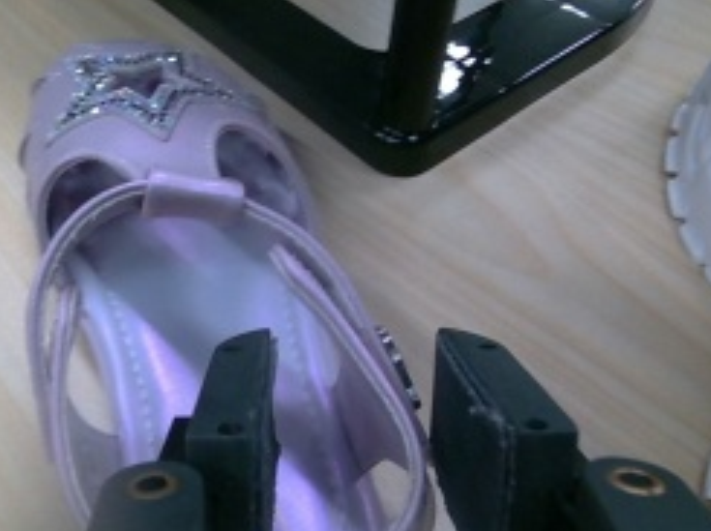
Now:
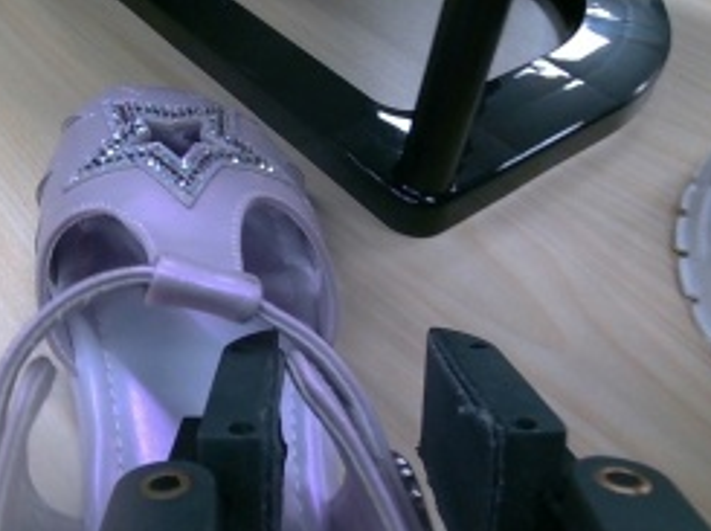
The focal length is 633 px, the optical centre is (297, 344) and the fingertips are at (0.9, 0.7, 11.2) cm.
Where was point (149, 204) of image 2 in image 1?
[127, 143]
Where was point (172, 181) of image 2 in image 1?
[145, 120]
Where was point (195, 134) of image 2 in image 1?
[158, 76]
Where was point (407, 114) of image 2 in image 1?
[384, 53]
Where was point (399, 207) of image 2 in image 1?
[381, 148]
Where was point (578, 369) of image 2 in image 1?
[562, 295]
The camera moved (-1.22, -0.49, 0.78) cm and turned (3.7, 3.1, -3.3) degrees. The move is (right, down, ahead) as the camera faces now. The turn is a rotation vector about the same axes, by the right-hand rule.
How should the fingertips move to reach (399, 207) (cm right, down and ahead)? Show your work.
In image 1: (381, 148)
Lens distortion: small
Without the rotation = (381, 148) rotated by (-3.7, -3.1, 3.3) degrees = (355, 197)
Parallax in x = 355 - 399 = -44 px
Pixels from centre = 355 - 297 = 58 px
Depth = (focal length * move right - pixels from centre * move ahead) / parallax = (633 * (-1.22) - 58 * 0.78) / (-44) = (-772.26 - 45.24) / (-44) = -817.5 / (-44) = 18.6 cm
Right of the camera = (x - centre x) * depth / focal length = (399 - 297) * 18.6 / 633 = 3.0 cm
Down from the camera = (y - centre y) * depth / focal length = (207 - 344) * 18.6 / 633 = -4.0 cm
Offset = (right, down, depth) - fingertips = (3.0, -4.0, 18.6) - (0.9, 0.7, 11.2) = (2.1, -4.7, 7.4) cm
Between the fingers? no
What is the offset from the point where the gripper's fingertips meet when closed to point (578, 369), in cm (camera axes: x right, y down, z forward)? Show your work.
In image 1: (562, 295)
Lens distortion: small
Without the rotation = (562, 295) rotated by (-3.7, -3.1, 3.3) degrees = (523, 351)
Parallax in x = 523 - 578 = -55 px
Pixels from centre = 523 - 297 = 226 px
Depth = (focal length * move right - pixels from centre * move ahead) / parallax = (633 * (-1.22) - 226 * 0.78) / (-55) = (-772.26 - 176.28) / (-55) = -948.54 / (-55) = 17.2 cm
Right of the camera = (x - centre x) * depth / focal length = (578 - 297) * 17.2 / 633 = 7.6 cm
Down from the camera = (y - centre y) * depth / focal length = (369 - 344) * 17.2 / 633 = 0.7 cm
Offset = (right, down, depth) - fingertips = (7.6, 0.7, 17.2) - (0.9, 0.7, 11.2) = (6.7, 0.0, 6.0) cm
Between the fingers? no
